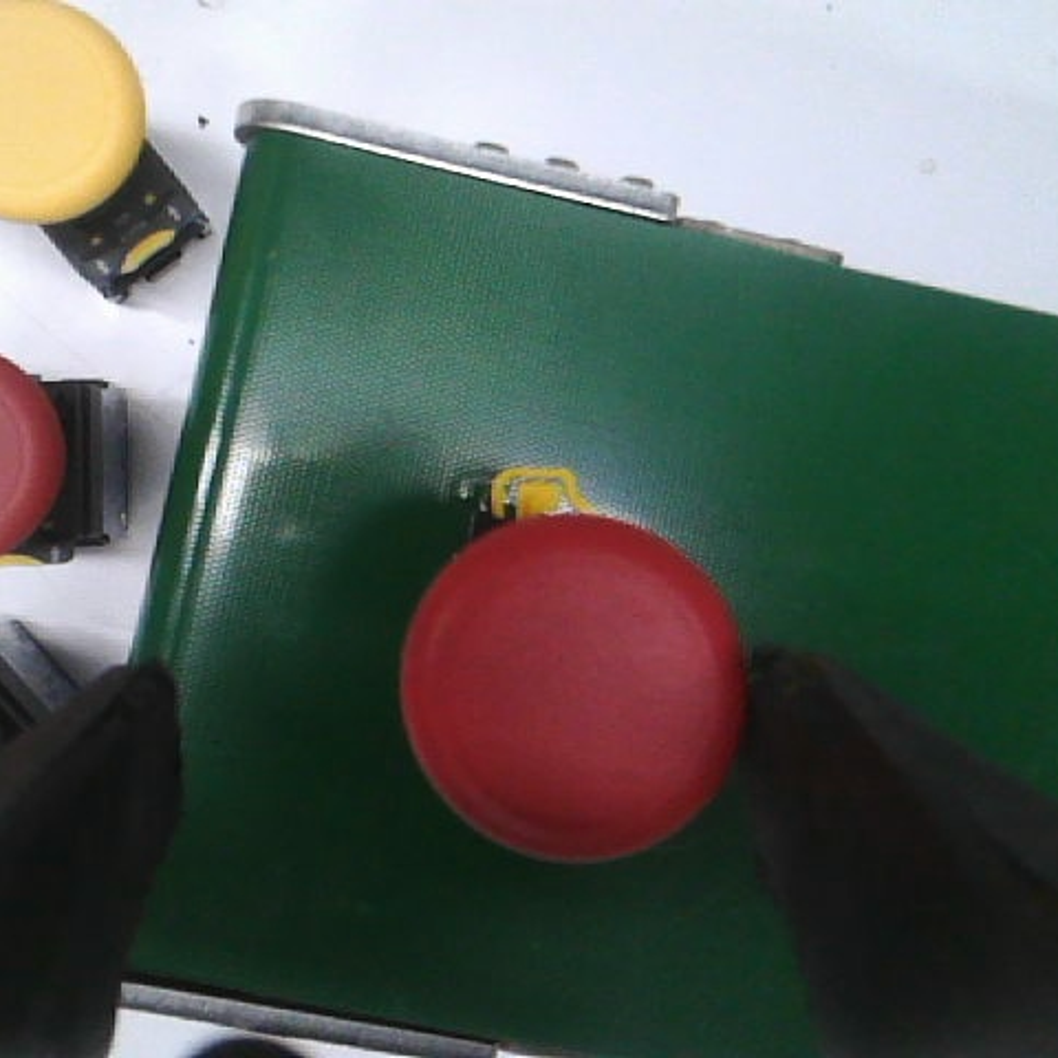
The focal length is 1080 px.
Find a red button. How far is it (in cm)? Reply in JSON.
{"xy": [571, 686], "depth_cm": 11.6}
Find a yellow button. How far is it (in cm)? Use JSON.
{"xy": [27, 106], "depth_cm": 18.3}
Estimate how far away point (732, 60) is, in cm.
27.0
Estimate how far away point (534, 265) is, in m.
0.195
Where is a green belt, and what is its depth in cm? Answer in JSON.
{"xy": [810, 441], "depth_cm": 19.9}
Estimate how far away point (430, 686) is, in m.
0.115
